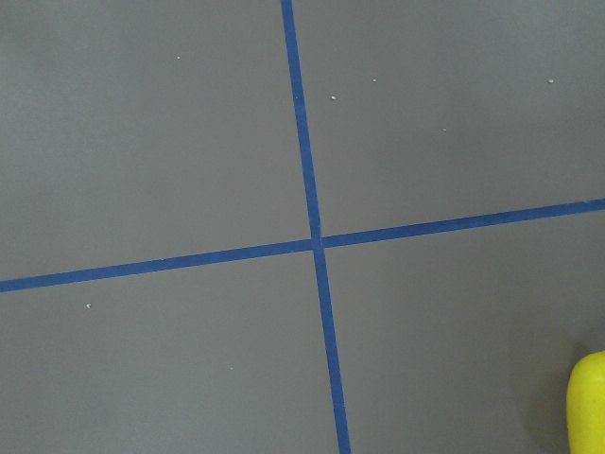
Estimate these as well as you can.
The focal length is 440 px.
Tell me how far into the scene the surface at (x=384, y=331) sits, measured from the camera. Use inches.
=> 15.1
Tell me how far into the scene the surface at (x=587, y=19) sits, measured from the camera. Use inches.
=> 15.3
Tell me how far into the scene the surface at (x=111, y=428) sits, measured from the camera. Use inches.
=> 15.3
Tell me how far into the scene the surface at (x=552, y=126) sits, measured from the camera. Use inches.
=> 15.1
